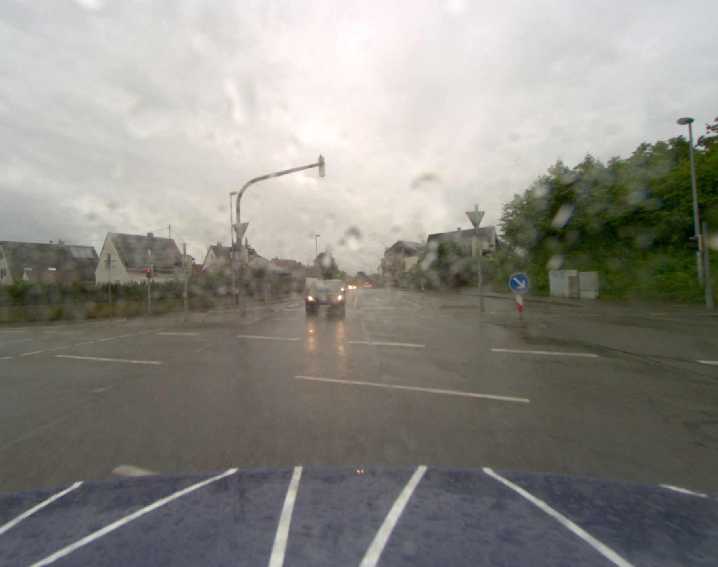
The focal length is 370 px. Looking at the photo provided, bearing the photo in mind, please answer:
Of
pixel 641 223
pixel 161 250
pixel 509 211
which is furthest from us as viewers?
pixel 161 250

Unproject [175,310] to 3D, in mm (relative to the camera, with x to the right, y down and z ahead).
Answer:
(-12050, 1751, 22062)

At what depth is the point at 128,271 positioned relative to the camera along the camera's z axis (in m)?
38.7

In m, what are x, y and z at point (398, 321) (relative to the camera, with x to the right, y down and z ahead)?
(1.22, 1.37, 13.56)

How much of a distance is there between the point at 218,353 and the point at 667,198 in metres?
23.3

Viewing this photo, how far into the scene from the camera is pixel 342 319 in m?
14.2

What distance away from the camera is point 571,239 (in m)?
28.3

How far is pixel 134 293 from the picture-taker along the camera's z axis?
20.9m

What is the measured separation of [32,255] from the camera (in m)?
47.0

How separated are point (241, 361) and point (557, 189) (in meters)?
28.9

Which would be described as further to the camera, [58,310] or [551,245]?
[551,245]

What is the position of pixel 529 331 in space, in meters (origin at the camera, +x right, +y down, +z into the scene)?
(4.49, 1.32, 11.09)

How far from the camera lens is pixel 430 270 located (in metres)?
45.4

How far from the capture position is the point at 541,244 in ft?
102

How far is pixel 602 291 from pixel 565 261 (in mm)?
6265

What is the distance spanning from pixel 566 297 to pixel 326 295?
15367 millimetres

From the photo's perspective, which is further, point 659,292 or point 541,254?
point 541,254

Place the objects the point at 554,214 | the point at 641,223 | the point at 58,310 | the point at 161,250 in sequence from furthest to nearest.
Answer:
the point at 161,250
the point at 554,214
the point at 641,223
the point at 58,310

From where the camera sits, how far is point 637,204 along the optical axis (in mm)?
21925

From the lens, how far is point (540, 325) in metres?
11.4

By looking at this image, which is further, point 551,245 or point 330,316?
point 551,245

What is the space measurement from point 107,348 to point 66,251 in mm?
59551

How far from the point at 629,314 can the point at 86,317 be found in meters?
26.6
